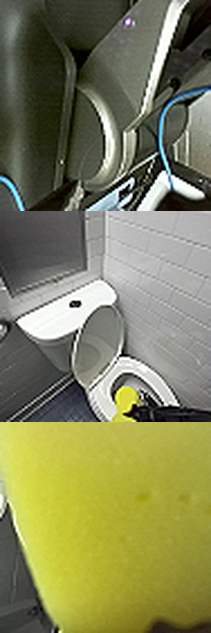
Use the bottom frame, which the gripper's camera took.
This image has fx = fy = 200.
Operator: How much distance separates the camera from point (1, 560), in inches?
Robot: 26.3 in
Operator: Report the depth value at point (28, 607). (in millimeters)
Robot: 844 mm
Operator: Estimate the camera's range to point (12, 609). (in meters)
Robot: 0.791 m
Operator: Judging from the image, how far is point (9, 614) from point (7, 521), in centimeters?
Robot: 40.6 cm
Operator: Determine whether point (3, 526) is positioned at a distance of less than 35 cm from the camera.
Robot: Nope
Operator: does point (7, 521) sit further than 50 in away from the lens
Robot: Nope
